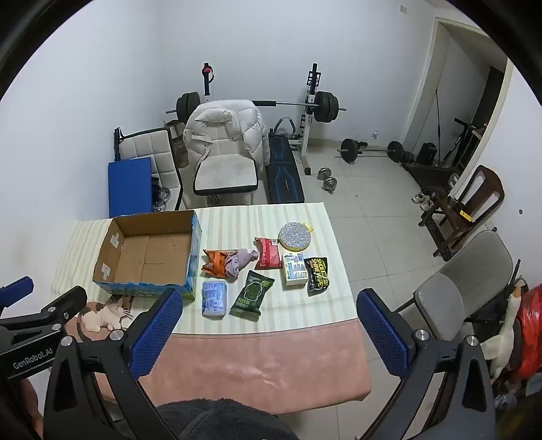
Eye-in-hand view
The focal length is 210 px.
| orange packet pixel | [215, 262] |
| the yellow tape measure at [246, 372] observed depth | Yellow tape measure not visible |
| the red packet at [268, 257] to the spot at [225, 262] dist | 0.13 m |
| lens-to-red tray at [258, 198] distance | No red tray in view |
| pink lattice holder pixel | Not in the image |
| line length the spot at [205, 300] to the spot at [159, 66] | 2.06 m |
